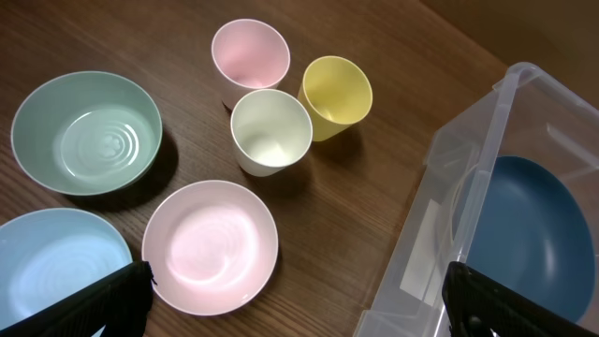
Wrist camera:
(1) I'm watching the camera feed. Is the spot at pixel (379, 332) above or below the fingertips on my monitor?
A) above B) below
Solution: B)
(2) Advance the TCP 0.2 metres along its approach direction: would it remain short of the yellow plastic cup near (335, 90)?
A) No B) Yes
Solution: B)
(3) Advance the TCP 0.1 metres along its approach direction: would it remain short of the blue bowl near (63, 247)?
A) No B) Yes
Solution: B)
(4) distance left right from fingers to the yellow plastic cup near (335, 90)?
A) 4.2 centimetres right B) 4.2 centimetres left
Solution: A)
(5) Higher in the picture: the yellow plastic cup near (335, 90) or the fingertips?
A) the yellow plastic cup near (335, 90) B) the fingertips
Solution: A)
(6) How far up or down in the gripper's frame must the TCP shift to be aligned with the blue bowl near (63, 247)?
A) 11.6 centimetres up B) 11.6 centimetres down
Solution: B)
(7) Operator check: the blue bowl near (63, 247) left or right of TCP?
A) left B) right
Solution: A)
